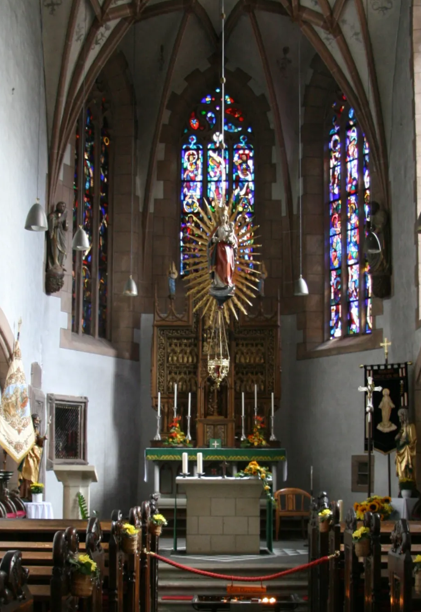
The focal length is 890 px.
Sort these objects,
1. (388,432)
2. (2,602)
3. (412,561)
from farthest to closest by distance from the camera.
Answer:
1. (388,432)
2. (412,561)
3. (2,602)

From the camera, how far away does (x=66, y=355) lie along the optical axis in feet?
52.4

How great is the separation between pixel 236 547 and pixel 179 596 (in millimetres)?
1654

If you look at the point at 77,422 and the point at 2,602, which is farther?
the point at 77,422

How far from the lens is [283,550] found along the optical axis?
1319 centimetres

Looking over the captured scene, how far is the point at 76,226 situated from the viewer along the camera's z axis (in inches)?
674

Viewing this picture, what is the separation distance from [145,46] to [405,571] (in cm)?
1580

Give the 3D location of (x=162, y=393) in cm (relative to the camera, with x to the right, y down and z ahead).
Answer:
(-96, 173, 1756)

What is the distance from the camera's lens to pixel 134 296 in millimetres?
17878

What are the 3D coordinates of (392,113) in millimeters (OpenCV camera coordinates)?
(3012, -3139, 15162)

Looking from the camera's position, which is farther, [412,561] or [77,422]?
[77,422]

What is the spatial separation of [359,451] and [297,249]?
462 centimetres

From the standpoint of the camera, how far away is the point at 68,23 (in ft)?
49.6

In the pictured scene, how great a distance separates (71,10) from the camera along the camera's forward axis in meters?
15.0

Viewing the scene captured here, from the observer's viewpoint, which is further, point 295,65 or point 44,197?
point 295,65

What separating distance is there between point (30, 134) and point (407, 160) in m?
5.91

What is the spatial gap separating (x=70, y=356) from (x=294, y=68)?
7.63m

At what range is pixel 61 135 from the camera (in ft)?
50.9

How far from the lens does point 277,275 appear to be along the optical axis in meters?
18.5

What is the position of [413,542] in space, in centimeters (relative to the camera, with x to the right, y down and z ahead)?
(146, 170, 624)

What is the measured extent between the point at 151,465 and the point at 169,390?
5.10ft

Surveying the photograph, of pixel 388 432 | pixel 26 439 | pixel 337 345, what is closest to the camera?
pixel 26 439

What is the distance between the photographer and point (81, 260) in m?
17.2
